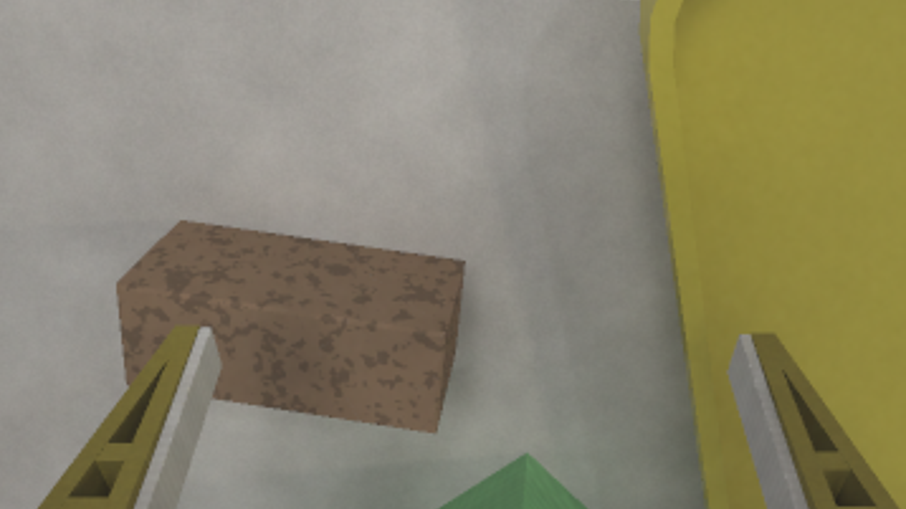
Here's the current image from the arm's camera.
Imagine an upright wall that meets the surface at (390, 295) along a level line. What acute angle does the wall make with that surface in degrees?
0°
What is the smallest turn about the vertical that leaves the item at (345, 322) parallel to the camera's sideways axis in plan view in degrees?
5°
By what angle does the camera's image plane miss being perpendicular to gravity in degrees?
30°
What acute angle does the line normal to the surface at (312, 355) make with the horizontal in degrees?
90°
